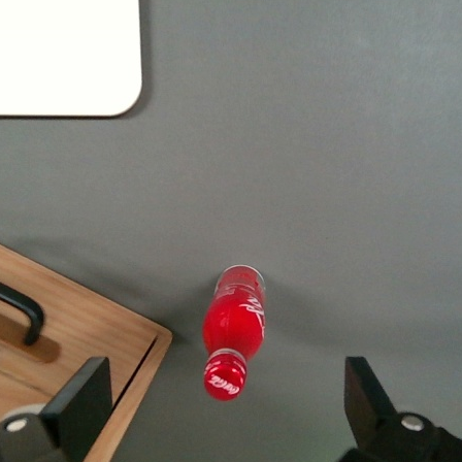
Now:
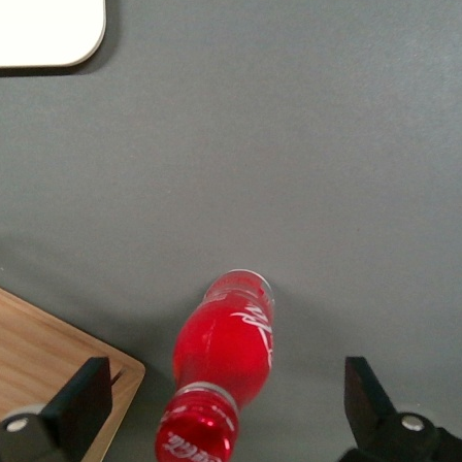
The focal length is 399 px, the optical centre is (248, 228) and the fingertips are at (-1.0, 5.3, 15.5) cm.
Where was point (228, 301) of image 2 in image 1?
[236, 295]
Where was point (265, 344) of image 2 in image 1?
[260, 324]
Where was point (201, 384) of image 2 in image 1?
[225, 349]
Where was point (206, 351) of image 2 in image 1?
[226, 330]
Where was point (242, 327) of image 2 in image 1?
[246, 314]
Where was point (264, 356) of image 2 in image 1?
[260, 331]
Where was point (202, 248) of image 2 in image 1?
[213, 248]
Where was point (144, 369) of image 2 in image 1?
[172, 335]
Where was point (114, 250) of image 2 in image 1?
[148, 249]
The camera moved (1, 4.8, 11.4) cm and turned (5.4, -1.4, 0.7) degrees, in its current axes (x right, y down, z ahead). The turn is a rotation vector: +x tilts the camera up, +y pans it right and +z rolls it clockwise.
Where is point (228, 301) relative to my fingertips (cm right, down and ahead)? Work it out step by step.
In image 1: (236, 295)
Lens distortion: small
With the camera's turn undone = (236, 295) rotated by (-5.4, 1.4, -0.7) degrees = (247, 334)
Shift in y = 334 - 301 = 33 px
Pixels from centre = 334 - 228 = 106 px
Depth = (focal length · move down - pixels from centre · move ahead) / shift = (399 · 4.8 - 106 · 11.4) / 33 = (1915.2 - 1208.4) / 33 = 706.8 / 33 = 21.4 cm
Right of the camera = (x - centre x) · depth / focal length = (228 - 248) · 21.4 / 399 = -1.1 cm
Down from the camera = (y - centre y) · depth / focal length = (301 - 228) · 21.4 / 399 = 3.9 cm
Offset = (right, down, depth) - fingertips = (-1.1, 3.9, 21.4) - (-1.0, 5.3, 15.5) = (-0.1, -1.4, 5.9) cm
Between the fingers? no
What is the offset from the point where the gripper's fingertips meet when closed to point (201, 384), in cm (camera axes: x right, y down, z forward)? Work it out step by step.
In image 1: (225, 349)
Lens distortion: small
With the camera's turn undone = (225, 349) rotated by (-5.4, 1.4, -0.7) degrees = (236, 391)
Shift in x = 236 - 201 = 35 px
Pixels from centre = 236 - 248 = -12 px
Depth = (focal length · move right - pixels from centre · move ahead) / shift = (399 · 1 - (-12) · 11.4) / 35 = (399 - (-136.8)) / 35 = 535.8 / 35 = 15.3 cm
Right of the camera = (x - centre x) · depth / focal length = (201 - 248) · 15.3 / 399 = -1.8 cm
Down from the camera = (y - centre y) · depth / focal length = (384 - 228) · 15.3 / 399 = 6.0 cm
Offset = (right, down, depth) - fingertips = (-1.8, 6.0, 15.3) - (-1.0, 5.3, 15.5) = (-0.8, 0.7, -0.2) cm
Between the fingers? yes
